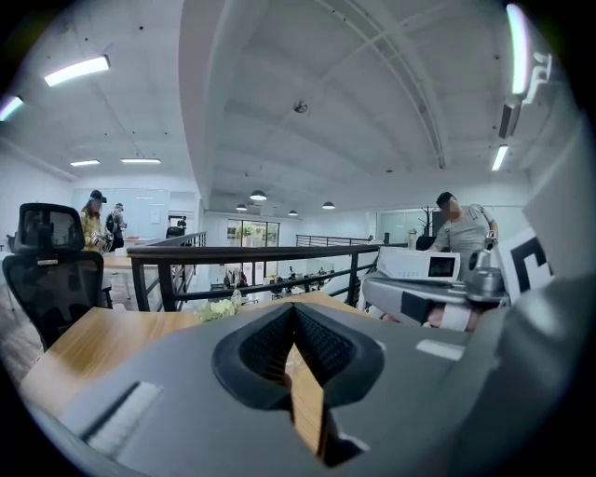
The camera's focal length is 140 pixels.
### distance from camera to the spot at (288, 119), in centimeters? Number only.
267.9

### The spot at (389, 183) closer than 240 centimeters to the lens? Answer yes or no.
No

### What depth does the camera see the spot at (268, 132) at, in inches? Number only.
123.1

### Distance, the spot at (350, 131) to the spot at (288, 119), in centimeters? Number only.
157.1

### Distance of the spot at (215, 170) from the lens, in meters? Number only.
4.849

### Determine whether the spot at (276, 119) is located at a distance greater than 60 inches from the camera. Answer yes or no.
Yes

